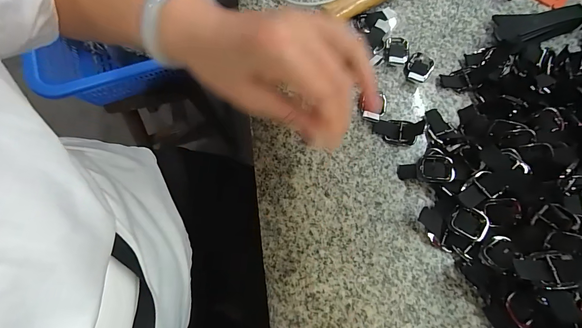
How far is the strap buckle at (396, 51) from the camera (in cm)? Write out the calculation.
Edges: (396, 37), (396, 65)
Real size ≈ 3.0 cm
Size in pixels = 65 - 37 = 28 px
Focal length ≈ 310 px
Distance from the camera = focal length * real size / size in pixels = 310 * 3.0 / 28 = 33.2 cm
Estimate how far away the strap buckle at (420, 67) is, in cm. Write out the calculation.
Edges: (425, 54), (408, 81)
Real size ≈ 3.3 cm
Size in pixels = sqrt((425 - 408)^2 + (81 - 54)^2) = 32 px
Distance from the camera = focal length * real size / size in pixels = 310 * 3.3 / 32 = 32.0 cm
